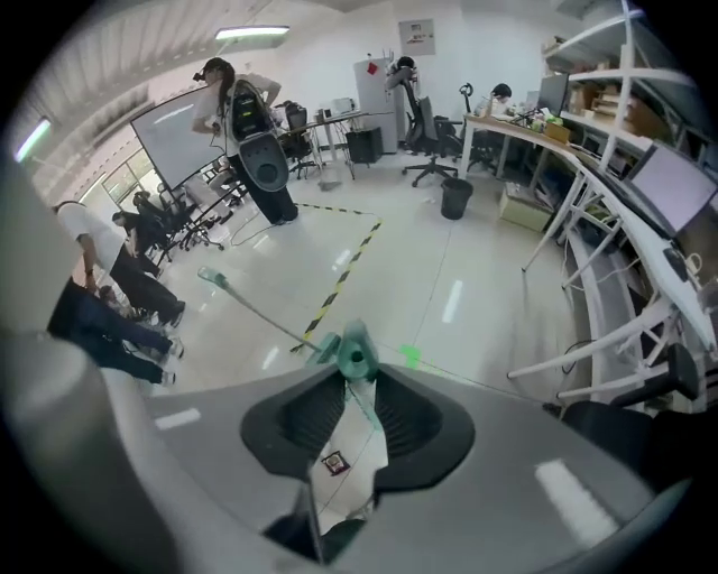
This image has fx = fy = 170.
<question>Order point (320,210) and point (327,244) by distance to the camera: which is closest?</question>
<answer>point (327,244)</answer>
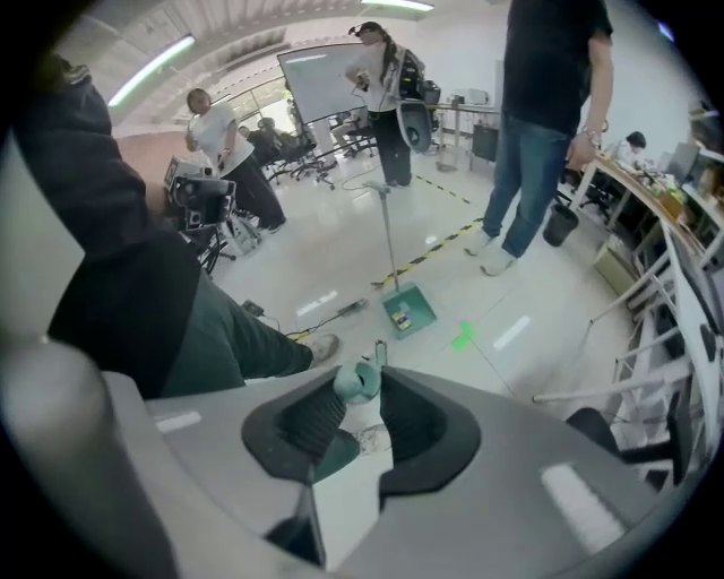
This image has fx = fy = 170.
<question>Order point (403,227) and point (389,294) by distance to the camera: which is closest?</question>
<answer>point (389,294)</answer>
